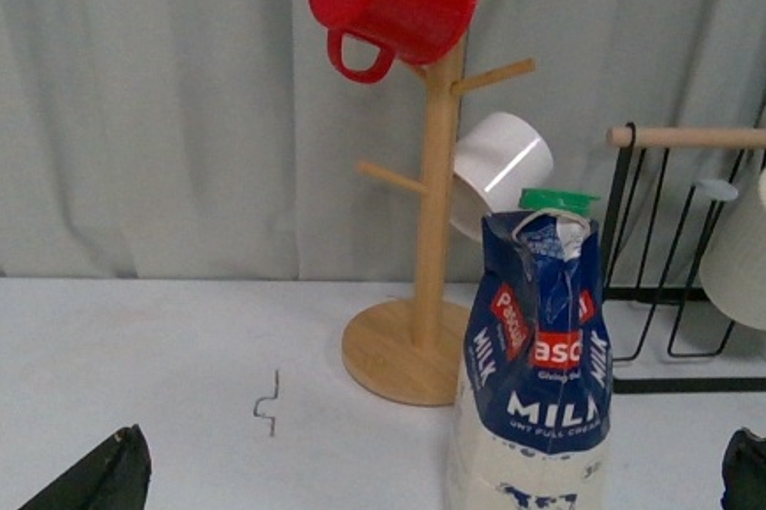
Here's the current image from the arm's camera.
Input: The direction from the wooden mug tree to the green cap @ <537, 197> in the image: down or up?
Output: up
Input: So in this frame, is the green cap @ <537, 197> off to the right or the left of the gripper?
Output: right
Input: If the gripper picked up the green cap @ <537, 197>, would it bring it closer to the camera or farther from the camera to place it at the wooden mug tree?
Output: farther
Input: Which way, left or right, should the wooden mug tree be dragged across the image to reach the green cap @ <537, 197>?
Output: right
